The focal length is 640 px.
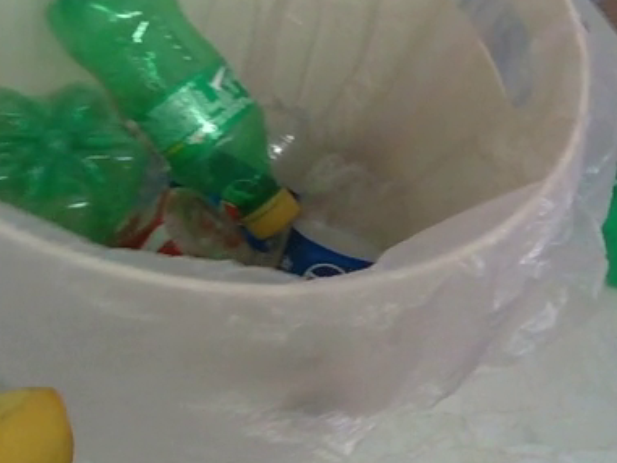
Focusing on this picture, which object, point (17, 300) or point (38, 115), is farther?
point (38, 115)

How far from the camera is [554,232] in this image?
185 millimetres

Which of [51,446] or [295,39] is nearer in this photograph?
[51,446]

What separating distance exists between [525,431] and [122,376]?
0.389 meters

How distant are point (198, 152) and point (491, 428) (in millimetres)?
296

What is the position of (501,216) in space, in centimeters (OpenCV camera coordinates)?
(5.4, -0.4, 17.5)

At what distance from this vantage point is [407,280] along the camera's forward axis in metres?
0.155

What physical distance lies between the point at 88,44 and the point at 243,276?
22.1cm

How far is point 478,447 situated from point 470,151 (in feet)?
0.802

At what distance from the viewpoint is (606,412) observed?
0.488 meters

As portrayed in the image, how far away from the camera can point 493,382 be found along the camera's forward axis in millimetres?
480

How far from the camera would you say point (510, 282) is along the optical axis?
0.574 feet

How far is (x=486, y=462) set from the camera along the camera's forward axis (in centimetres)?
44.8

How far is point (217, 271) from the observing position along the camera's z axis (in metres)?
0.150

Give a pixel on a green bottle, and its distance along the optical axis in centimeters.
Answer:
[172, 91], 31.8 centimeters

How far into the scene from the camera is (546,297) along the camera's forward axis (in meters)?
0.224

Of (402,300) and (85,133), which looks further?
(85,133)

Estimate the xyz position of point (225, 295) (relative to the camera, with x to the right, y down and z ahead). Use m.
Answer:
(-0.018, 0.014, 0.147)
